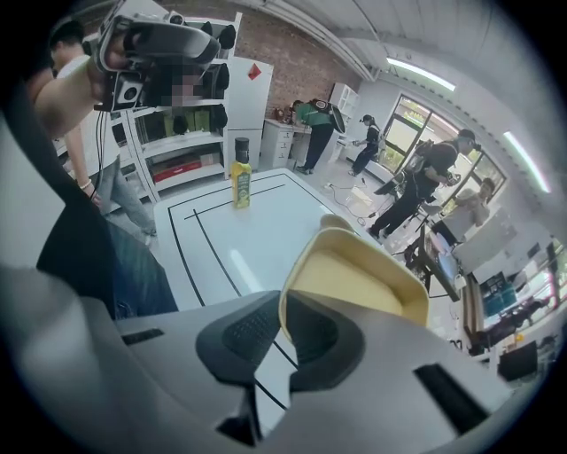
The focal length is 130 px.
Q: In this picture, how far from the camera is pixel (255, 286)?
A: 0.28 m.
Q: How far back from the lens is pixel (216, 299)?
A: About 0.24 m.
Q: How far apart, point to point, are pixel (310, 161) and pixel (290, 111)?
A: I'd say 1.10 m.
